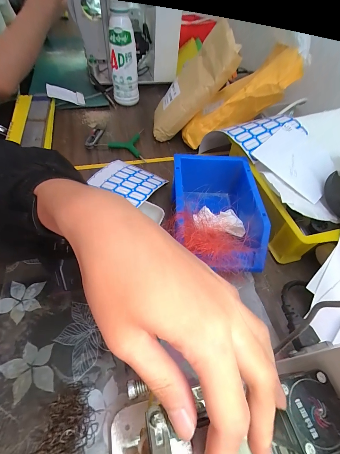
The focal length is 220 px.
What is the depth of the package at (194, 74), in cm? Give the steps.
Edge pixels: (233, 34), (155, 139)
Physical size across the line of sight ≈ 26.8 cm
Size in pixels = sqrt((233 - 155)^2 + (139 - 34)^2) = 131 px
Distance = focal length * physical size / size in pixels = 220 * 26.8 / 131 = 45.0 cm
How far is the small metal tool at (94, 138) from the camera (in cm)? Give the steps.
Edge pixels: (101, 128), (87, 148)
Physical size across the line of sight ≈ 5.5 cm
Size in pixels = sqrt((101 - 87)^2 + (148 - 128)^2) = 24 px
Distance = focal length * physical size / size in pixels = 220 * 5.5 / 24 = 50.4 cm
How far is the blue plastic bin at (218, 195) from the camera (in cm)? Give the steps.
Edge pixels: (240, 157), (240, 269)
Physical size across the line of sight ≈ 17.1 cm
Size in pixels = 269 - 157 = 112 px
Distance = focal length * physical size / size in pixels = 220 * 17.1 / 112 = 33.6 cm
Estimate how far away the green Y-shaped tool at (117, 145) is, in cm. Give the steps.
Edge pixels: (96, 144), (138, 141)
Physical size across the line of sight ≈ 9.5 cm
Size in pixels = sqrt((138 - 96)^2 + (144 - 141)^2) = 42 px
Distance = focal length * physical size / size in pixels = 220 * 9.5 / 42 = 49.8 cm
